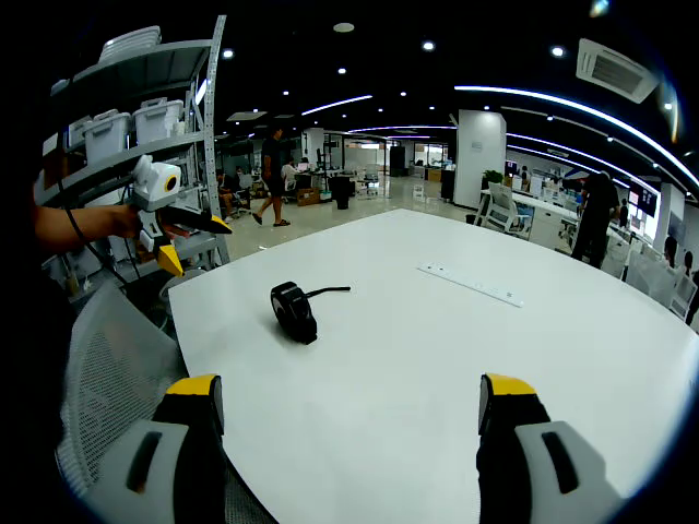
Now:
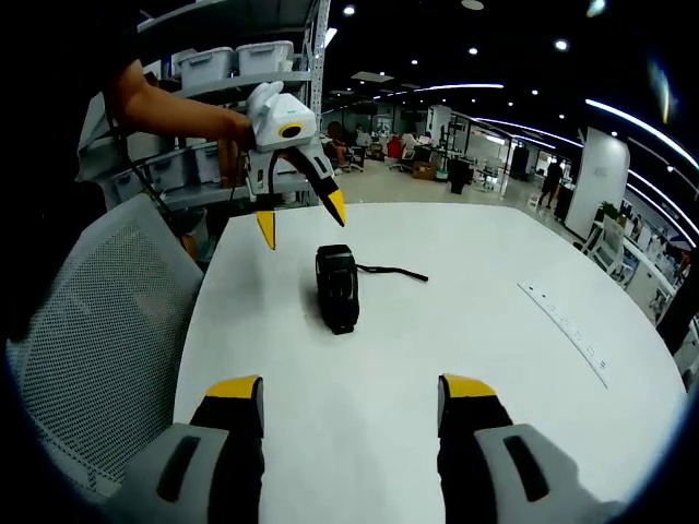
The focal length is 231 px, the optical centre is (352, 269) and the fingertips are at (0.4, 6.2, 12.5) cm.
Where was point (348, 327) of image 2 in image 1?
[313, 337]
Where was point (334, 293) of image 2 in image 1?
[298, 315]
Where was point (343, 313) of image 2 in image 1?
[307, 328]
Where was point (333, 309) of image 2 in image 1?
[299, 327]
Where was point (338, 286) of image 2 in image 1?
[299, 310]
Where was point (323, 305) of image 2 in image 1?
[290, 327]
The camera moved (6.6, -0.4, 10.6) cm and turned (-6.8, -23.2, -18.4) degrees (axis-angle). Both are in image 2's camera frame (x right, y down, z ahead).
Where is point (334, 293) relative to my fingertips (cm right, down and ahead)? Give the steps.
In image 1: (298, 315)
Lens distortion: too large to triangulate
Depth ≈ 25.7 cm
Right of the camera = (x - centre x) × depth / focal length = (334 - 352) × 25.7 / 231 = -2.0 cm
Down from the camera = (y - centre y) × depth / focal length = (293 - 269) × 25.7 / 231 = 2.7 cm
From the fingertips = (right, down, depth) - fingertips = (-2.0, 2.7, 25.7) - (0.4, 6.2, 12.5) = (-2.4, -3.5, 13.2) cm
Between the fingers? no
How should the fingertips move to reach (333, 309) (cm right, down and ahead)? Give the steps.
In image 1: (299, 327)
Lens distortion: too large to triangulate
Depth ≈ 26.2 cm
Right of the camera = (x - centre x) × depth / focal length = (333 - 352) × 26.2 / 231 = -2.2 cm
Down from the camera = (y - centre y) × depth / focal length = (309 - 269) × 26.2 / 231 = 4.5 cm
From the fingertips = (right, down, depth) - fingertips = (-2.2, 4.5, 26.2) - (0.4, 6.2, 12.5) = (-2.6, -1.7, 13.7) cm
Between the fingers? no
